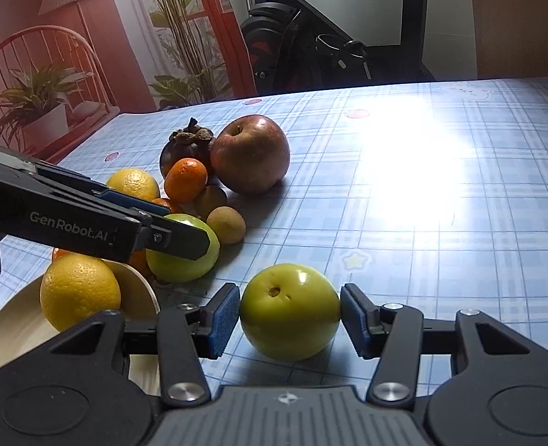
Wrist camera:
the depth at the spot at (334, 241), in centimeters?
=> Roughly 23.7 centimeters
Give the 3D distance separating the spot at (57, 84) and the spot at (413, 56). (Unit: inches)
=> Roughly 39.3 inches
